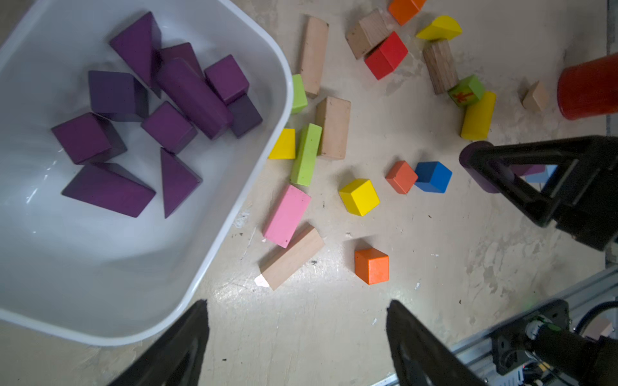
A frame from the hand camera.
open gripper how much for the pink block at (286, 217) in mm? 29
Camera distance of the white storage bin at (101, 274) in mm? 194
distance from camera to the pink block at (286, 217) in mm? 231
